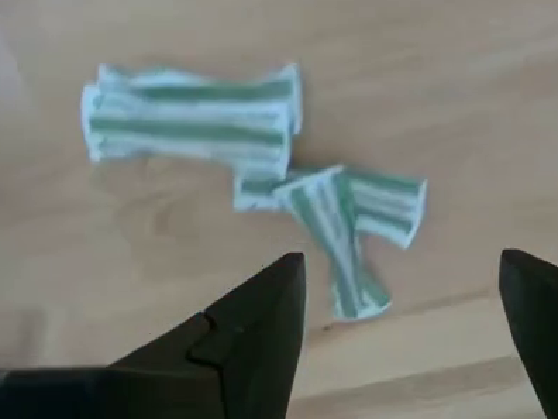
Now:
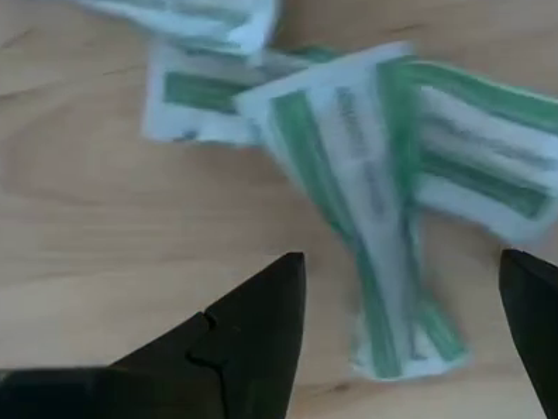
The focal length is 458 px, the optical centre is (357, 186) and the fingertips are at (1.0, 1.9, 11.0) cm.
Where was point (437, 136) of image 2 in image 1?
[361, 200]
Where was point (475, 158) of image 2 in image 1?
[379, 208]
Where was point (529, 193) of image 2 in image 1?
[404, 222]
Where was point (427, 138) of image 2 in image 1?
[356, 201]
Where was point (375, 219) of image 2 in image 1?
[337, 238]
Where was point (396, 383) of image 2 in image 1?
[355, 322]
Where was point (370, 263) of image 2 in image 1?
[336, 259]
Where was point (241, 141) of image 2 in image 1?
[275, 207]
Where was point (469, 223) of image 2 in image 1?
[381, 237]
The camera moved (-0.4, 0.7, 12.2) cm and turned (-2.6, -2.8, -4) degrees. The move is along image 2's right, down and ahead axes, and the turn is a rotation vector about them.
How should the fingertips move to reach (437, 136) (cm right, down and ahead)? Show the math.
Match in image 1: (361, 200)
Lens distortion: small
Corrected for the turn = (361, 200) rotated by (2.6, 2.8, 4) degrees = (383, 180)
Disparity in x = 383 - 437 = -54 px
Pixels from centre = 383 - 357 = 26 px
Depth = (focal length * move right - pixels from centre * move ahead) / disparity = (458 * (-0.4) - 26 * 12.2) / (-54) = (-183.2 - 317.2) / (-54) = -500.4 / (-54) = 9.3 cm
Right of the camera = (x - centre x) * depth / focal length = (437 - 357) * 9.3 / 458 = 1.6 cm
Down from the camera = (y - centre y) * depth / focal length = (136 - 186) * 9.3 / 458 = -1.0 cm
Offset = (right, down, depth) - fingertips = (1.6, -1.0, 9.3) - (1.0, 1.9, 11.0) = (0.6, -2.9, -1.7) cm
Between the fingers? no
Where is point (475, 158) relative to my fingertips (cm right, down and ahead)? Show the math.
Match in image 1: (379, 208)
Lens distortion: small
Corrected for the turn = (379, 208) rotated by (2.6, 2.8, 4) degrees = (401, 190)
Disparity in x = 401 - 475 = -74 px
Pixels from centre = 401 - 357 = 44 px
Depth = (focal length * move right - pixels from centre * move ahead) / disparity = (458 * (-0.4) - 44 * 12.2) / (-74) = (-183.2 - 536.8) / (-74) = -720 / (-74) = 9.7 cm
Right of the camera = (x - centre x) * depth / focal length = (475 - 357) * 9.7 / 458 = 2.5 cm
Down from the camera = (y - centre y) * depth / focal length = (158 - 186) * 9.7 / 458 = -0.6 cm
Offset = (right, down, depth) - fingertips = (2.5, -0.6, 9.7) - (1.0, 1.9, 11.0) = (1.5, -2.5, -1.3) cm
Between the fingers? no
